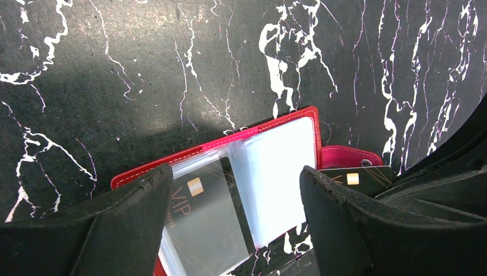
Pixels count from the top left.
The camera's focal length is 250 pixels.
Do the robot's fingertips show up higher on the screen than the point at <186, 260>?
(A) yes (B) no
(A) yes
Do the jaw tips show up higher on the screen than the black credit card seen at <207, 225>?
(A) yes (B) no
(A) yes
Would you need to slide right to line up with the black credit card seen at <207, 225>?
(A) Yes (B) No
(B) No
